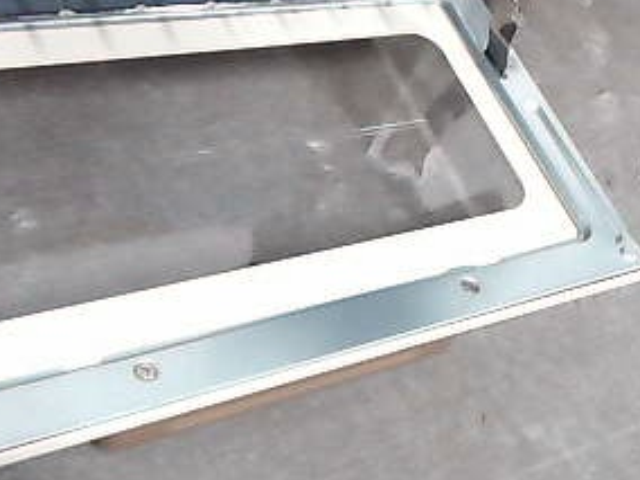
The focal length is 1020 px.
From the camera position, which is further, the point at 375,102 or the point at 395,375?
the point at 375,102

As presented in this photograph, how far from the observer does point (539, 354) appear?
1.361 feet

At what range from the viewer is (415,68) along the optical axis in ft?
1.598

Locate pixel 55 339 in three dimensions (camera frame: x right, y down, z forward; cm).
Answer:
(-7.6, 2.9, 29.8)

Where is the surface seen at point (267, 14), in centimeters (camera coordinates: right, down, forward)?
(-2.0, -8.7, 41.1)

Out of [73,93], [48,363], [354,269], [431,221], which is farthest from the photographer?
[431,221]

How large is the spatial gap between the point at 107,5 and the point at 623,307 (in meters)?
0.248

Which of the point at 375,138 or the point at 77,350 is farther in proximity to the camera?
the point at 375,138

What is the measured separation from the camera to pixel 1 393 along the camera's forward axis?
0.282m

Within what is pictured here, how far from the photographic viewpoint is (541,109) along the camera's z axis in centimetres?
43.3

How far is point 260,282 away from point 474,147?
6.81 inches

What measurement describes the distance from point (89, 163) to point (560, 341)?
0.662 ft

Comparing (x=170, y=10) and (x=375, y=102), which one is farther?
(x=375, y=102)

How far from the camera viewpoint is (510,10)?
1.499 feet

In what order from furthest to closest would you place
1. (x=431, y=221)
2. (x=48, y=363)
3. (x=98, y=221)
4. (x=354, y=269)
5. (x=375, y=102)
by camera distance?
(x=375, y=102)
(x=431, y=221)
(x=98, y=221)
(x=354, y=269)
(x=48, y=363)

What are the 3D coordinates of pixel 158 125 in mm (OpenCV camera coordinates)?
(-63, -45, 412)

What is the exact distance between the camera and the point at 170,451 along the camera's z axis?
335mm

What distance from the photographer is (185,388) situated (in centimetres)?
30.2

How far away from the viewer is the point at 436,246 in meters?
0.371

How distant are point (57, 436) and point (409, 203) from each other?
7.97 inches

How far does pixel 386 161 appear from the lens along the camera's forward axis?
44.7 cm

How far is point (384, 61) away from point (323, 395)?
181 mm

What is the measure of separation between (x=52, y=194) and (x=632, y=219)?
0.870ft
